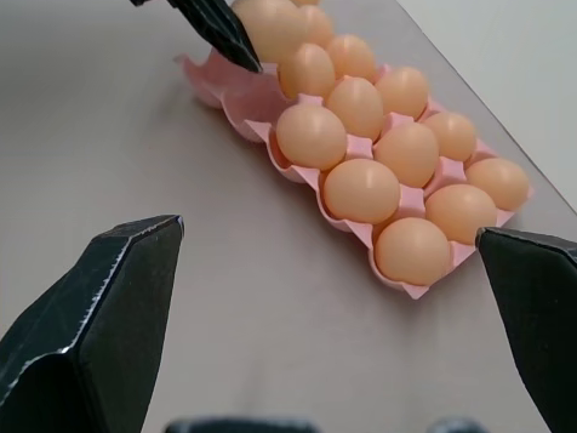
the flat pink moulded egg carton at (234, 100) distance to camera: 325 mm.
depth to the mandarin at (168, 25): Not found.
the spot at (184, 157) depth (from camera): 313 mm.
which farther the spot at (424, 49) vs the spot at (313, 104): The spot at (424, 49).
